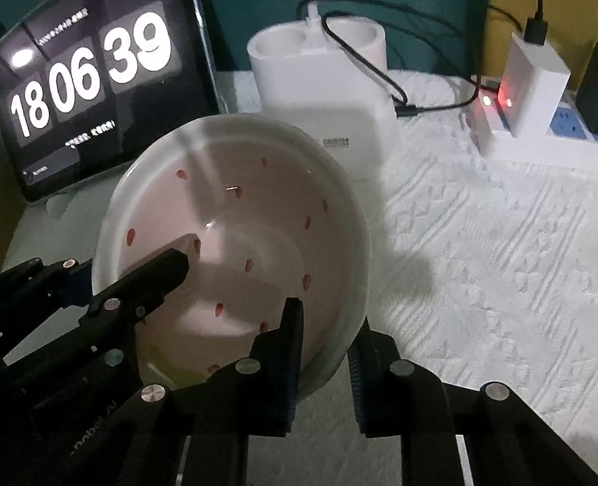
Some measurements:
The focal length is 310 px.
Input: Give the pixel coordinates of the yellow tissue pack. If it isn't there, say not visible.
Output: not visible
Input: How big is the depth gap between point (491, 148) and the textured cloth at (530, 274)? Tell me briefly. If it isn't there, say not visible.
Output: The gap is 2.9 cm.
